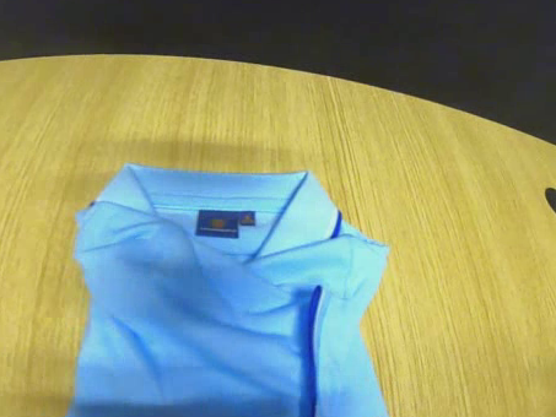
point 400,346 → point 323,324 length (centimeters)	6.3
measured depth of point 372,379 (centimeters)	22.1
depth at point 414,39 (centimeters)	37.5
